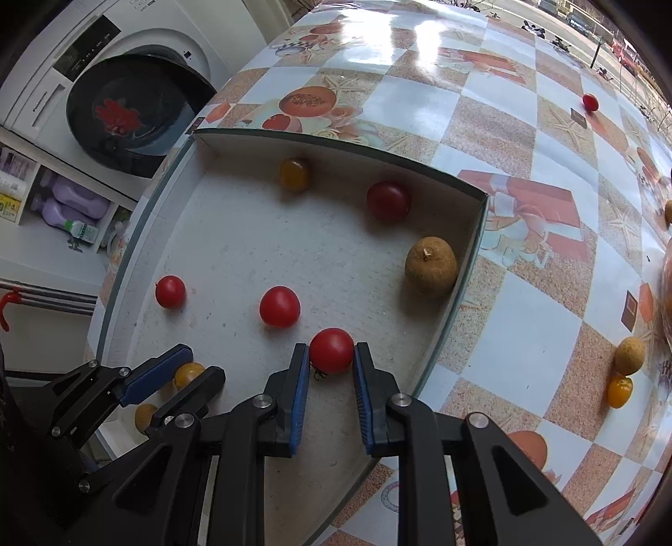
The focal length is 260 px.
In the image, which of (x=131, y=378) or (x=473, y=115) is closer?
(x=131, y=378)

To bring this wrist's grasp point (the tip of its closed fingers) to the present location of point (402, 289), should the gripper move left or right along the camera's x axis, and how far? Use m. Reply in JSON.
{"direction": "right", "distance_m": 0.037}

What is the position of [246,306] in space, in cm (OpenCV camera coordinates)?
(-5.0, 1.2, 15.0)

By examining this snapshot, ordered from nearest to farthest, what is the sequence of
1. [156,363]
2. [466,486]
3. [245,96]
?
1. [466,486]
2. [156,363]
3. [245,96]

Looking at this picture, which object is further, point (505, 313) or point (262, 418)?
point (505, 313)

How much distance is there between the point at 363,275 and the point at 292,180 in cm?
7.1

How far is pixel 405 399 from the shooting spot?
7.9cm

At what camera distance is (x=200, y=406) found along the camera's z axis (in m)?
0.114

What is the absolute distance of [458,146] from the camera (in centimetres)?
13.7

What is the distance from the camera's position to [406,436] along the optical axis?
64 millimetres

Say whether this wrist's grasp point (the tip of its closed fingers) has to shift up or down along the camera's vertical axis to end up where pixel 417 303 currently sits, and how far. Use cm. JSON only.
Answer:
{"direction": "up", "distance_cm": 2.8}

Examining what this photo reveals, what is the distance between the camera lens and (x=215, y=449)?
2.54 inches

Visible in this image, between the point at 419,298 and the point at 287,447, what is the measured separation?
95 mm

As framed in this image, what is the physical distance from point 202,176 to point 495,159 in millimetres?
225

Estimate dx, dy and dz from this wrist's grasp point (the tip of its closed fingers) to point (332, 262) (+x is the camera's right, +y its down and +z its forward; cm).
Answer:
(0.0, -5.0, 1.3)

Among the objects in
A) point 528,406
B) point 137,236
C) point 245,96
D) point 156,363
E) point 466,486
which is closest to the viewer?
point 466,486

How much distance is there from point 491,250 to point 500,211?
0.089 ft

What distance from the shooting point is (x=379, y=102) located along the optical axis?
0.520ft

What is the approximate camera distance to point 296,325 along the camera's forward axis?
14.0cm

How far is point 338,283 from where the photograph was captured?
0.456 feet

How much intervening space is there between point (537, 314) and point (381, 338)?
0.093 m

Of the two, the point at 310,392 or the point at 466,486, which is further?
the point at 310,392

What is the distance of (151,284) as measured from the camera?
180 mm

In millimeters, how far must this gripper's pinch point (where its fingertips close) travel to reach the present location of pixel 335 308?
26

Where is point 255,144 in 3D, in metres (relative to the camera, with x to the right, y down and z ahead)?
(-0.049, -0.095, 0.148)

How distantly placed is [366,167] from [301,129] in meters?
0.084

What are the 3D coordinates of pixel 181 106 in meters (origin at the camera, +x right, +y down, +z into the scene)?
(-0.488, -0.597, 0.590)
